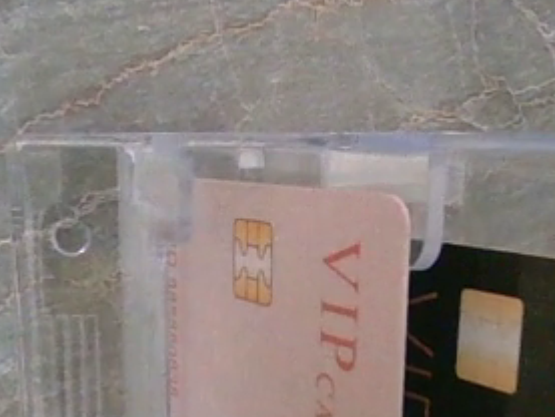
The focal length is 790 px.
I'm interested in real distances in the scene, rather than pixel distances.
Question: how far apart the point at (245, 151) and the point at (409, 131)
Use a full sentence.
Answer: The Euclidean distance from the point at (245, 151) to the point at (409, 131) measures 3.3 centimeters.

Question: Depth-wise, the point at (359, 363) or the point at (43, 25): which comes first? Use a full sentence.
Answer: Checking the point at (359, 363) against the point at (43, 25), the one with less depth is the point at (359, 363).

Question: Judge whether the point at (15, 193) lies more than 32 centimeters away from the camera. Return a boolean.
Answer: False

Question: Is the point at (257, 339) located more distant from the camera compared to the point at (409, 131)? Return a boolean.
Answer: False

